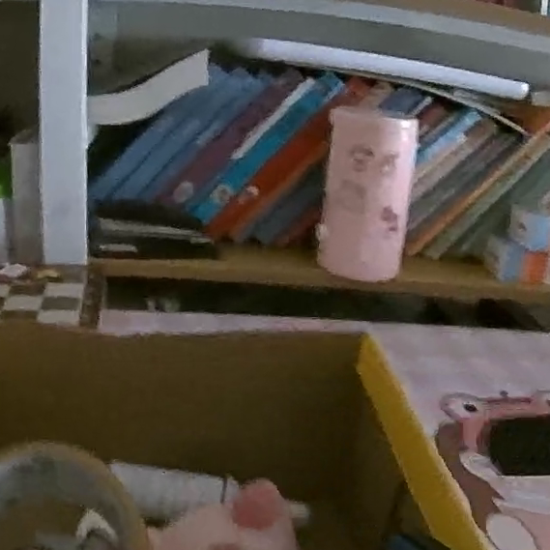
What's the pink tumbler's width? Roughly 8 centimeters.
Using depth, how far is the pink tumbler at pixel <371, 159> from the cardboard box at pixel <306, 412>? Roughly 34 centimeters.
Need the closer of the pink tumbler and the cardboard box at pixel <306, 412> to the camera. The cardboard box.
